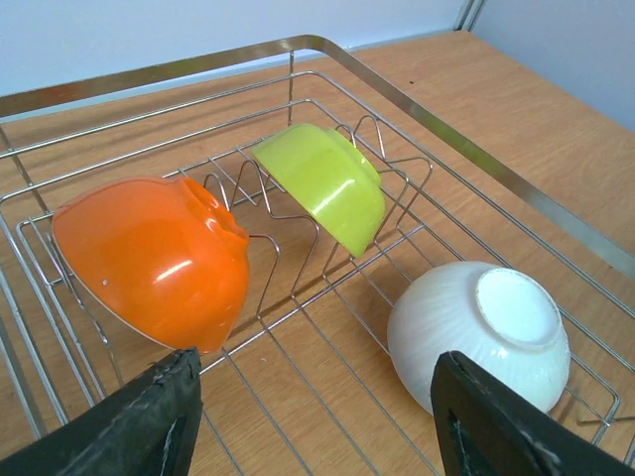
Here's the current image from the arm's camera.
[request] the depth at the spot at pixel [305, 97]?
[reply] 50.1 cm.
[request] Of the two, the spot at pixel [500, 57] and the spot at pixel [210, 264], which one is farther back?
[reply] The spot at pixel [500, 57].
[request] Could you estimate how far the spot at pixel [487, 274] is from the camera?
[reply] 24.2 cm.
